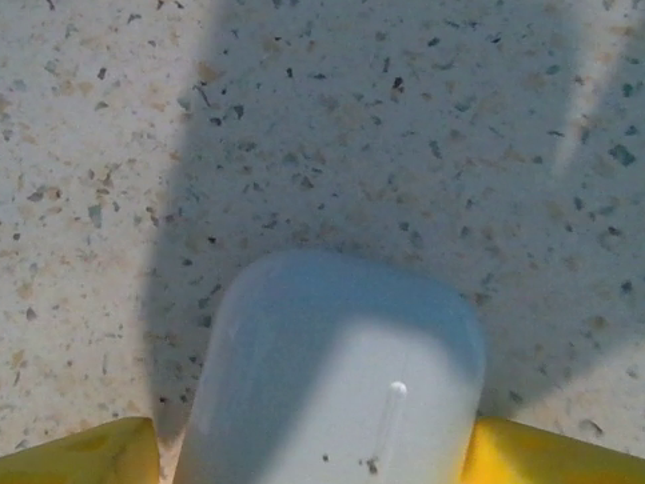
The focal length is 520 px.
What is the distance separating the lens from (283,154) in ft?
0.326

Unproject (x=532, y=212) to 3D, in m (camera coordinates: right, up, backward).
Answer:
(0.040, 0.006, -0.100)

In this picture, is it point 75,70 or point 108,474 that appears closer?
point 108,474

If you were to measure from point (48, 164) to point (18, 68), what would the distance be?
0.065ft

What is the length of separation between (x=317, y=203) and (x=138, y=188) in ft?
0.112

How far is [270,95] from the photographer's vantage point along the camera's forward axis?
0.100 metres

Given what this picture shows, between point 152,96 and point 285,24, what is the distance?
0.029 m

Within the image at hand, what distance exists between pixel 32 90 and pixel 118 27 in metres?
0.020

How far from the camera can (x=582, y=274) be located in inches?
3.94

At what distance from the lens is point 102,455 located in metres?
0.073

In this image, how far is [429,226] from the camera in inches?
3.92

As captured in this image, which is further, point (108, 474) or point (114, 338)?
point (114, 338)

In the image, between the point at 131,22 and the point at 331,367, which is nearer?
the point at 331,367

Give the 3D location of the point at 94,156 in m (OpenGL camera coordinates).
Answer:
(-0.044, 0.016, -0.098)

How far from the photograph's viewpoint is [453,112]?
0.101 meters

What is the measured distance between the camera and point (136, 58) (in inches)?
3.91

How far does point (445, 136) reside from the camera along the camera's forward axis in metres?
0.101

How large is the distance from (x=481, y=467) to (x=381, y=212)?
47mm

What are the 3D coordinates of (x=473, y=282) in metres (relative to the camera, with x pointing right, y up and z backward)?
(0.028, -0.008, -0.099)

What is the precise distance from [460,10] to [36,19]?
8.2cm

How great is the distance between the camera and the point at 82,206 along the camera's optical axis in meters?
0.097
